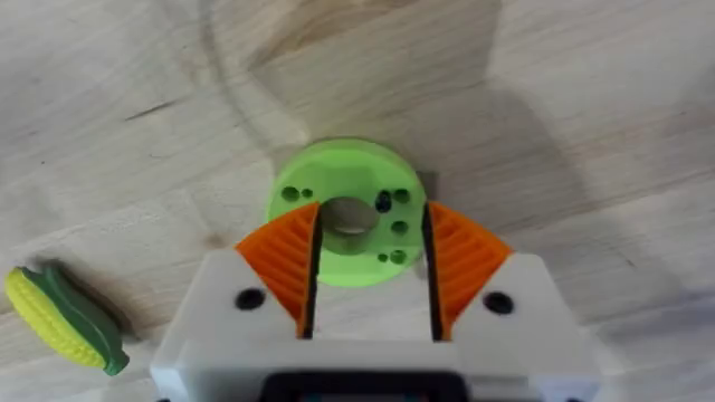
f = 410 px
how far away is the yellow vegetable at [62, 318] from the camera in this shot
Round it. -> Depth: 26 centimeters.
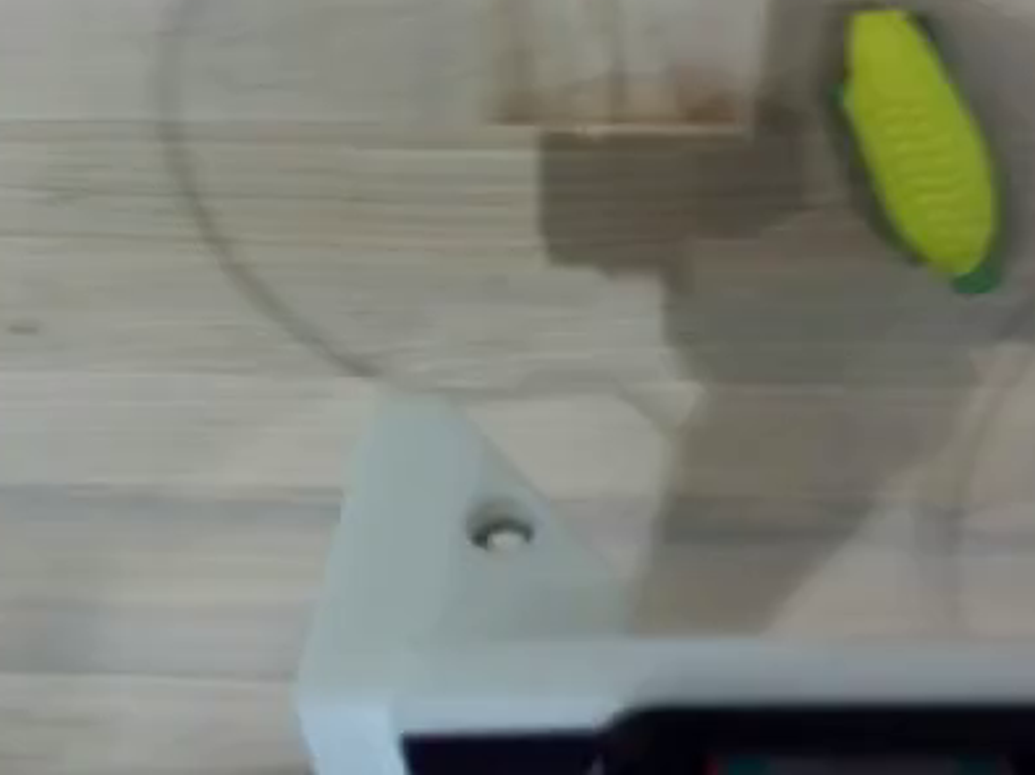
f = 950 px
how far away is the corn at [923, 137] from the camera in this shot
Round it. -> Depth: 29 centimeters.
